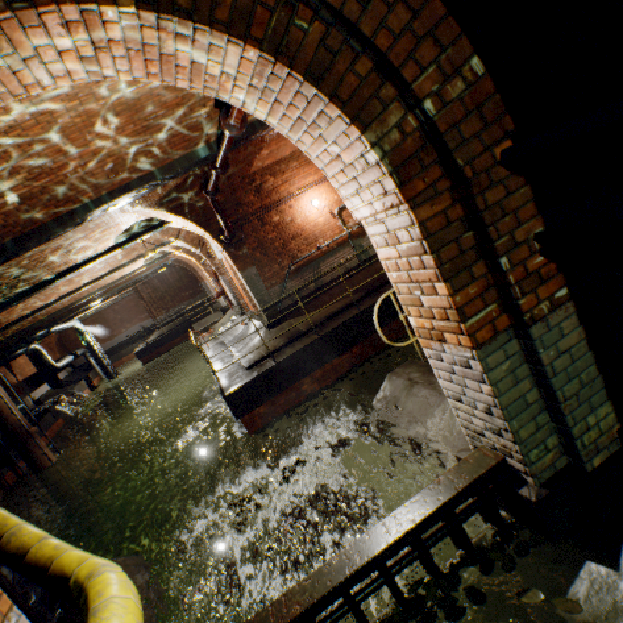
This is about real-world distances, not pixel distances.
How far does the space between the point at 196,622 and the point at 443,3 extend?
4.99 metres

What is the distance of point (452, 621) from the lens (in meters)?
2.60

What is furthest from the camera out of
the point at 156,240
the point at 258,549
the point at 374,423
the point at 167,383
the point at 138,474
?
the point at 167,383

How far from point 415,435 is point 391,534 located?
1912 mm

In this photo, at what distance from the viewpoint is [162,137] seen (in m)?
6.06

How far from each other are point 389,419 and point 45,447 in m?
17.9

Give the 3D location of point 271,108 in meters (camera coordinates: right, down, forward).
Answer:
(-0.24, -1.23, 2.62)

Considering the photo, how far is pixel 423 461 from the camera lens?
167 inches

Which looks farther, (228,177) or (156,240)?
(156,240)

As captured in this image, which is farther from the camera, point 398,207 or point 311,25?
point 398,207

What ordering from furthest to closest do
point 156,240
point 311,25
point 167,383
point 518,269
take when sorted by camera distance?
point 167,383, point 156,240, point 518,269, point 311,25

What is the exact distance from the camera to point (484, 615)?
2679mm

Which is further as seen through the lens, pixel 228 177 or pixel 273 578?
pixel 228 177

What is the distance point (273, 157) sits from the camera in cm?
1188

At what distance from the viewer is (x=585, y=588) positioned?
8.22ft

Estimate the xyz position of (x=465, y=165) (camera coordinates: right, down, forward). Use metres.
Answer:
(0.83, -0.78, 2.33)

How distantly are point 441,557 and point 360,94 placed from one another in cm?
327

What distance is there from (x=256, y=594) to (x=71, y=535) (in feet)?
62.6

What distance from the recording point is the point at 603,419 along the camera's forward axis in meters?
2.76

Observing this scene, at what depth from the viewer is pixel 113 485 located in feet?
74.5

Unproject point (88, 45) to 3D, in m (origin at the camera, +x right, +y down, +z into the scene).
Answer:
(-1.13, -1.34, 2.17)

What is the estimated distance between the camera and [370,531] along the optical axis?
2.95 metres

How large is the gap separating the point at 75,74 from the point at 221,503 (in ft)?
52.9
